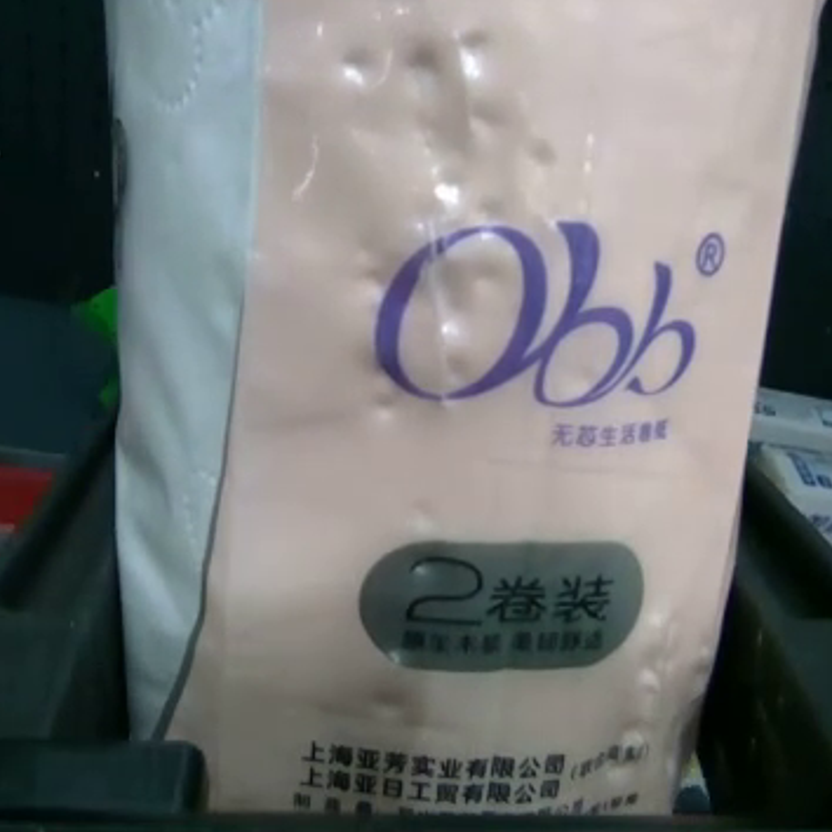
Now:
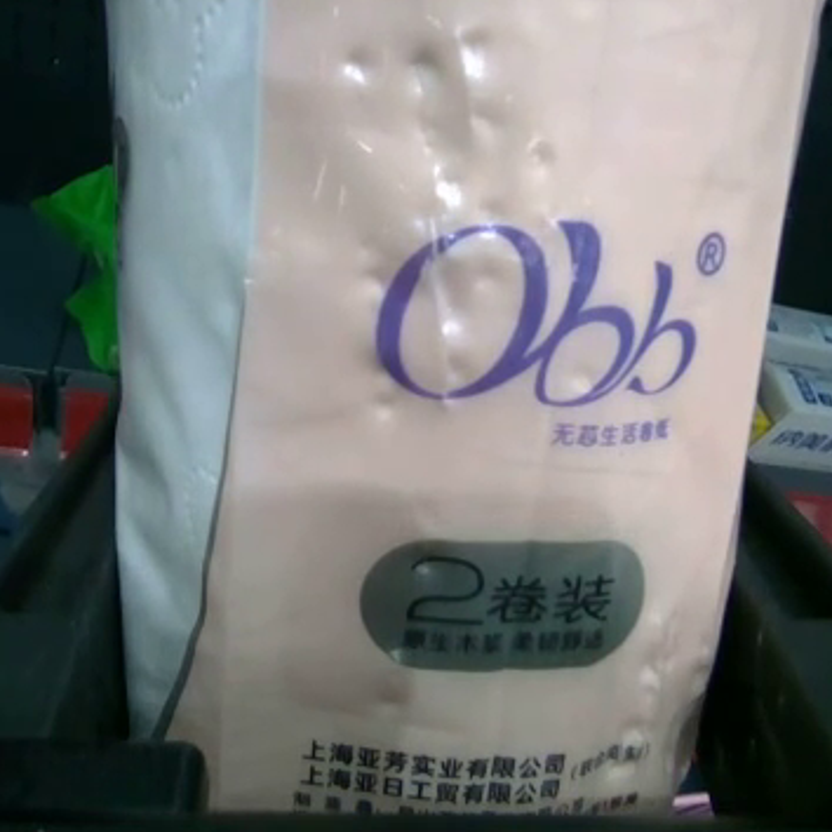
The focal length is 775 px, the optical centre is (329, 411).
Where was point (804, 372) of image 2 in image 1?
[803, 455]
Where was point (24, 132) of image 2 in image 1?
[66, 239]
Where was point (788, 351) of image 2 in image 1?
[786, 434]
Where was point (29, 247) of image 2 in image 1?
[67, 343]
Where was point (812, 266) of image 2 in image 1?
[816, 351]
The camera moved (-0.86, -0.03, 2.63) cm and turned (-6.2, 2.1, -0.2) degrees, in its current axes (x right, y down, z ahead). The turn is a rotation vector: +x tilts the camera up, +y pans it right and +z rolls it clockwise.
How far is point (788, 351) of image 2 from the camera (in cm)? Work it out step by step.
Same point in image 1: (786, 434)
Lens distortion: small
Corrected for the turn = (786, 434) rotated by (6.2, -2.1, 0.2) degrees = (750, 352)
Parallax in x = 750 − 788 = -38 px
Pixels from centre = 750 − 329 = 421 px
Depth = (focal length × move right − pixels from centre × move ahead) / parallax = (775 × (-0.86) − 421 × 2.63) / (-38) = (-666.5 − 1107.23) / (-38) = -1773.73 / (-38) = 46.7 cm
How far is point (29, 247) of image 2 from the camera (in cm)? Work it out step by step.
Same point in image 1: (67, 343)
Lens distortion: small
Corrected for the turn = (67, 343) rotated by (6.2, -2.1, 0.2) degrees = (31, 255)
Parallax in y = 255 − 247 = 8 px, too small to triangulate
Depth ≈ 45.3 cm
